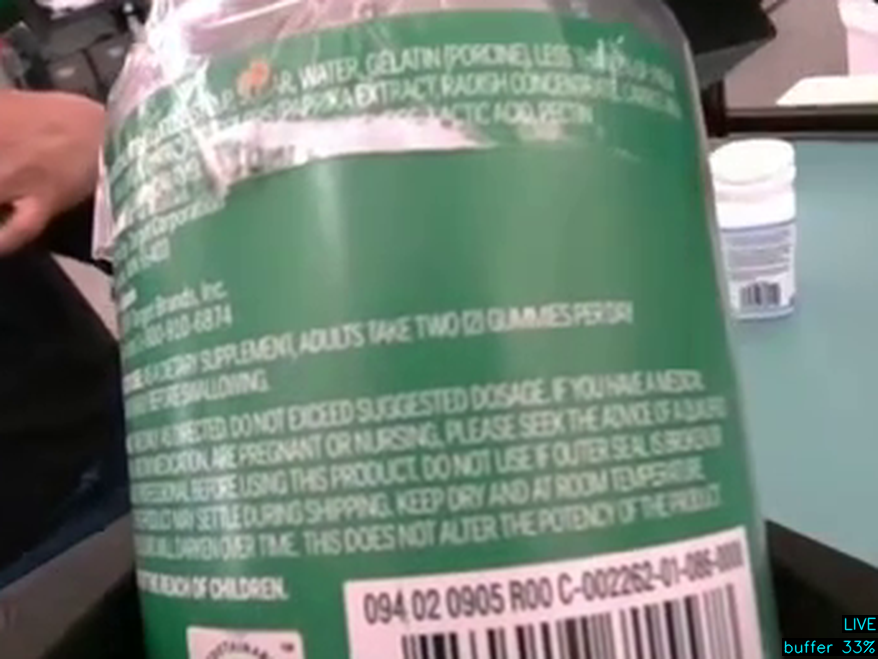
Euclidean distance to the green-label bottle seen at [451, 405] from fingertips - 4.9 cm
